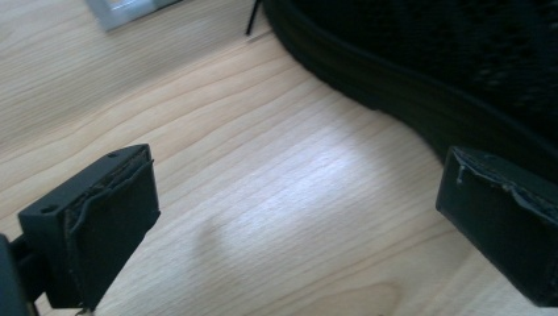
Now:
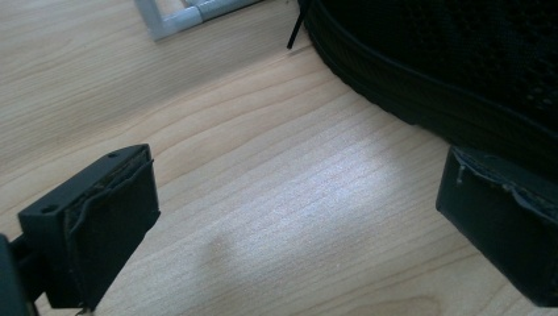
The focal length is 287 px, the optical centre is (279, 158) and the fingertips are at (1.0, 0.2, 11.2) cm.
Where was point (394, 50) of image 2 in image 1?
[350, 34]
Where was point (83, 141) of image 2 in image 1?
[29, 144]
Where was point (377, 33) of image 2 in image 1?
[332, 17]
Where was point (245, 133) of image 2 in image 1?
[203, 127]
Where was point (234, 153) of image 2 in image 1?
[193, 148]
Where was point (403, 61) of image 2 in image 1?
[359, 45]
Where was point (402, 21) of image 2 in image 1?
[355, 3]
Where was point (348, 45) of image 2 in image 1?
[305, 30]
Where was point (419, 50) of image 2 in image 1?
[373, 33]
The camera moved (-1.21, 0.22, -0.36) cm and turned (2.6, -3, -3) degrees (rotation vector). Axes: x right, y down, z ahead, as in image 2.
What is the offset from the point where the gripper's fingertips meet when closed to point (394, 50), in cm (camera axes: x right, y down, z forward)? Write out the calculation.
In image 1: (350, 34)
Lens distortion: small
Corrected for the turn = (350, 34) rotated by (-2.6, 3, 3) degrees = (371, 52)
Shift in x = 371 - 394 = -23 px
Pixels from centre = 371 - 279 = 92 px
Depth = (focal length * move right - pixels from centre * move ahead) / shift = (287 * (-1.21) - 92 * (-0.36)) / (-23) = (-347.27 - (-33.12)) / (-23) = -314.15 / (-23) = 13.7 cm
Right of the camera = (x - centre x) * depth / focal length = (394 - 279) * 13.7 / 287 = 5.5 cm
Down from the camera = (y - centre y) * depth / focal length = (50 - 158) * 13.7 / 287 = -5.2 cm
Offset = (right, down, depth) - fingertips = (5.5, -5.2, 13.7) - (1.0, 0.2, 11.2) = (4.5, -5.4, 2.5) cm
Between the fingers? no
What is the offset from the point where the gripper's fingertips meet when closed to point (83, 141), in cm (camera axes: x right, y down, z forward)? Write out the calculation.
In image 1: (29, 144)
Lens distortion: small
Corrected for the turn = (29, 144) rotated by (-2.6, 3, 3) degrees = (55, 145)
Shift in x = 55 - 83 = -28 px
Pixels from centre = 55 - 279 = -224 px
Depth = (focal length * move right - pixels from centre * move ahead) / shift = (287 * (-1.21) - (-224) * (-0.36)) / (-28) = (-347.27 - 80.64) / (-28) = -427.91 / (-28) = 15.3 cm
Right of the camera ~ -10.6 cm
Down from the camera ~ -0.9 cm
Offset = (right, down, depth) - fingertips = (-10.6, -0.9, 15.3) - (1.0, 0.2, 11.2) = (-11.6, -1.1, 4.1) cm
Between the fingers? no
